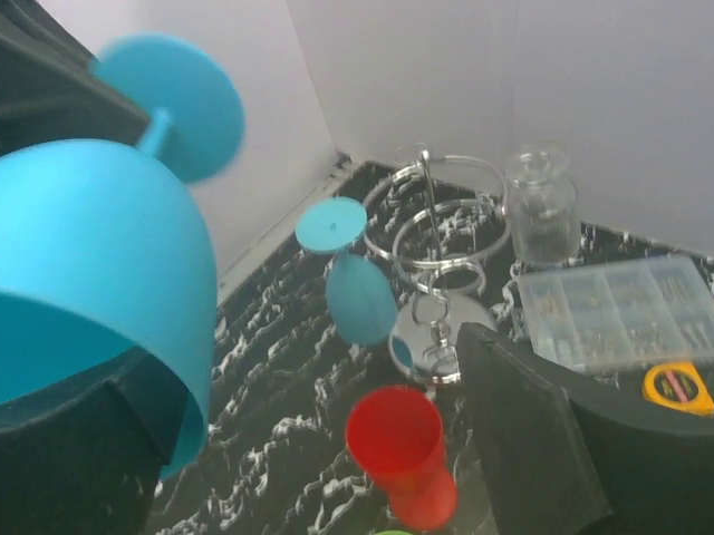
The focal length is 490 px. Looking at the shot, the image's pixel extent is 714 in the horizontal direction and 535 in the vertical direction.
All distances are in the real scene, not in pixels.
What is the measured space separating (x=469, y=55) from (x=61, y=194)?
0.65m

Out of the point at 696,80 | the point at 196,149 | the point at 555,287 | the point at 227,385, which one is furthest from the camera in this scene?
the point at 227,385

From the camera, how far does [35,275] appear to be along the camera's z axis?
3.84 inches

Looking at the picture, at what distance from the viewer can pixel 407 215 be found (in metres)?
0.84

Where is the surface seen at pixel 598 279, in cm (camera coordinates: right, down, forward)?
(30.1, 1.5, 61.7)

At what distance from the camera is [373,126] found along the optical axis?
0.90 m

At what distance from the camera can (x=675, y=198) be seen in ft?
2.05

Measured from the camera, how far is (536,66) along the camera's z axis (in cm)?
62.0

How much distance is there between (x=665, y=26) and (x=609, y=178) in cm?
20.2

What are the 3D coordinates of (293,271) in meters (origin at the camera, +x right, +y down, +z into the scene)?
(-0.107, 0.007, 0.811)

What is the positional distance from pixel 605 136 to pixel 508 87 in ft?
0.46

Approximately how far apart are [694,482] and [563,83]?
2.127 feet

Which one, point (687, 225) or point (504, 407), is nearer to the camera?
point (504, 407)

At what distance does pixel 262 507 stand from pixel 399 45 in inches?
26.16

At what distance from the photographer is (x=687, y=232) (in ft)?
2.12

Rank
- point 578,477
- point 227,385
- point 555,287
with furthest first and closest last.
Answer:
point 227,385, point 555,287, point 578,477

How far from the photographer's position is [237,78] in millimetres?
795

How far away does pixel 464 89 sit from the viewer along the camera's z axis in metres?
0.71

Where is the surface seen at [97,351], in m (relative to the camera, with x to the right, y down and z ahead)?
(-0.087, 0.028, 0.157)

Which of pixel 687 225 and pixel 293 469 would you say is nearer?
pixel 293 469

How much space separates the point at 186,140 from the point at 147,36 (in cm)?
4.8

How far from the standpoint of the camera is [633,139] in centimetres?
60.7

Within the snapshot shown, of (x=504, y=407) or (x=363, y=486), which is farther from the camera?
(x=363, y=486)
